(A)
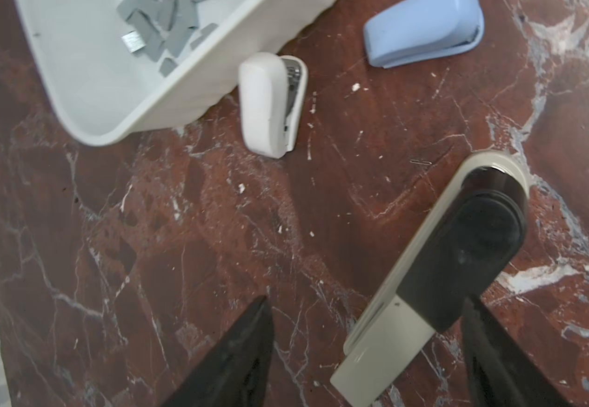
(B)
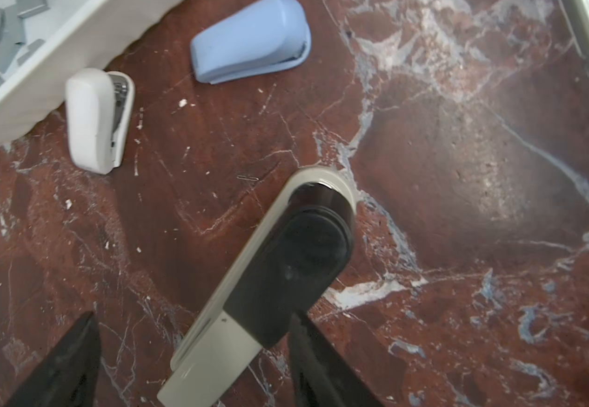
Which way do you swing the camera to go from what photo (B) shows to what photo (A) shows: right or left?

Left.

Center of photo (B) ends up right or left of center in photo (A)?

Right.

